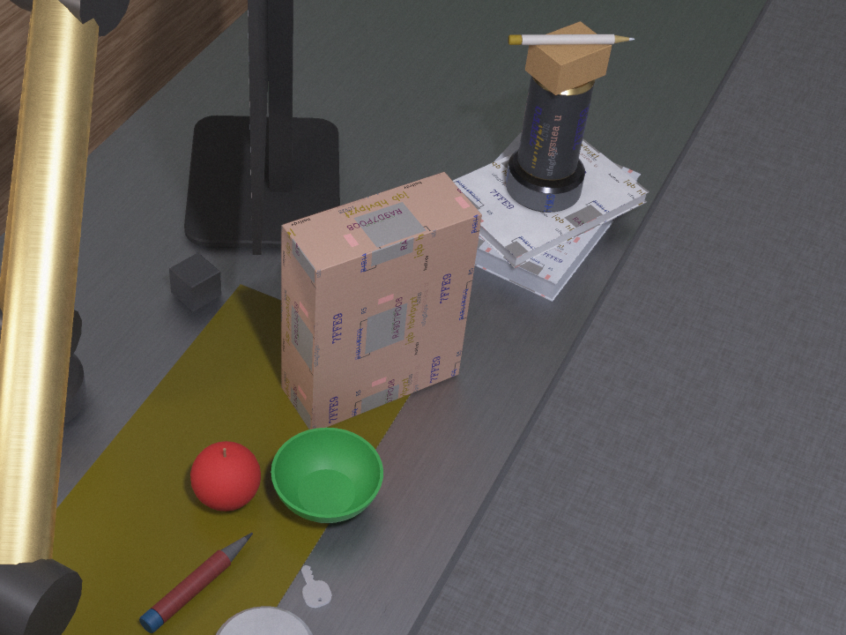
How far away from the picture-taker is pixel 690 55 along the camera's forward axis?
1764mm

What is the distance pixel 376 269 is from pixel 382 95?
54.6 centimetres

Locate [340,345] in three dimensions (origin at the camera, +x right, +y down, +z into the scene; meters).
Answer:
(-0.074, 0.025, 1.203)

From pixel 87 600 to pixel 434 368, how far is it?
0.394 m

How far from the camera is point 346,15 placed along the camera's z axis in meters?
1.765

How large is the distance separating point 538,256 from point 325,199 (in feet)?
0.820

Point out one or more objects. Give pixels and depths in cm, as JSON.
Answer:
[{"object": "monitor", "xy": [229, 151], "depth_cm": 153.9}, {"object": "box", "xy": [567, 61], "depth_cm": 132.2}]

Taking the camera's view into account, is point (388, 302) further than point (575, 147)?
No

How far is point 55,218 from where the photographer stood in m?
1.013

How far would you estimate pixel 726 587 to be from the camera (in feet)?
6.715

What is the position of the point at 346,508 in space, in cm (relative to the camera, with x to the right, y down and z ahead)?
(-6.9, 17.4, 121.2)

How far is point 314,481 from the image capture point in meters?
1.230

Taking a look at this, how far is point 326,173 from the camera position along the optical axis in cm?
152.5

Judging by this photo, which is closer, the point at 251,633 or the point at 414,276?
the point at 251,633

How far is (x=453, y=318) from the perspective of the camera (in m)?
1.269

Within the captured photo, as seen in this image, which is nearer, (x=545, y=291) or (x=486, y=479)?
(x=486, y=479)

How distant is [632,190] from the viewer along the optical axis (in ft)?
4.907

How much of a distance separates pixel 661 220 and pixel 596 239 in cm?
117.6
